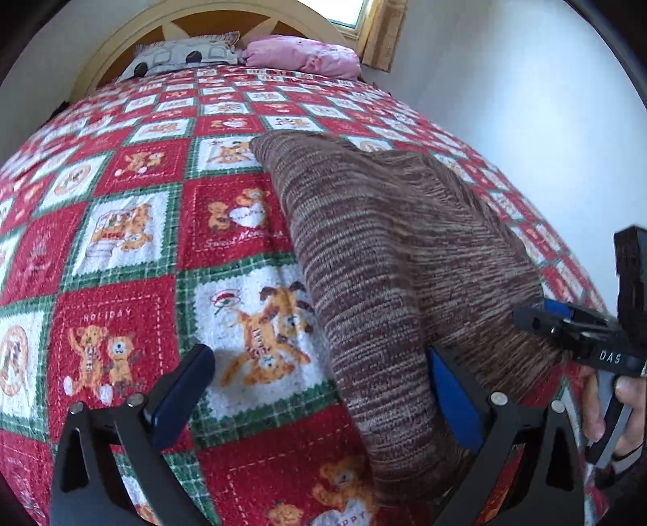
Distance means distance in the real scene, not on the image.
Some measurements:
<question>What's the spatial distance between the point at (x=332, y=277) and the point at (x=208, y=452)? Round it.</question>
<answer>0.10 m.</answer>
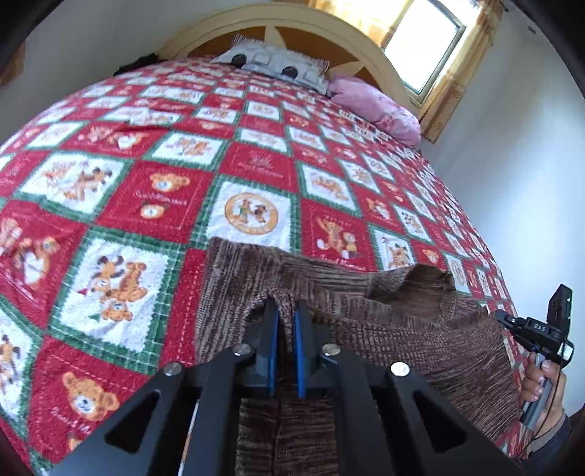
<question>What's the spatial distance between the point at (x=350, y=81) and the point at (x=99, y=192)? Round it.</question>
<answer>1.32 m.</answer>
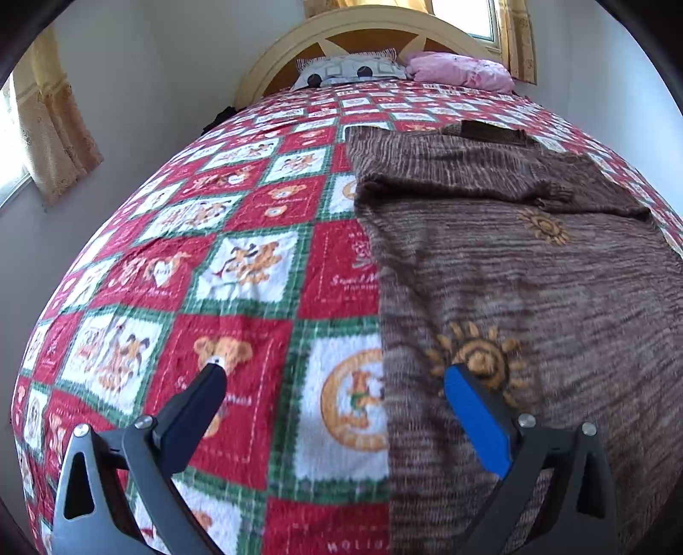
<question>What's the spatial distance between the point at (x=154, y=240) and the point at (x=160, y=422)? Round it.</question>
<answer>0.25 m.</answer>
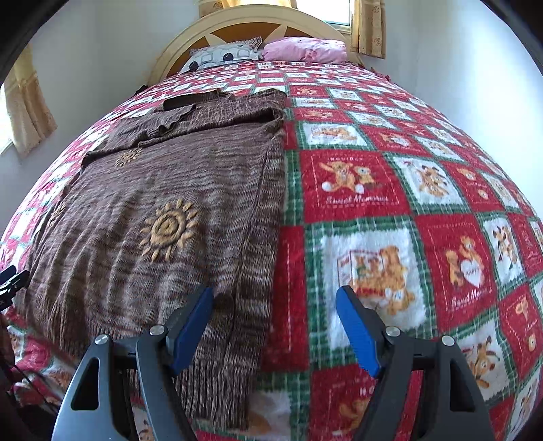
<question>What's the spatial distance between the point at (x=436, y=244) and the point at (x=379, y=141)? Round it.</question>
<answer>0.16 m.</answer>
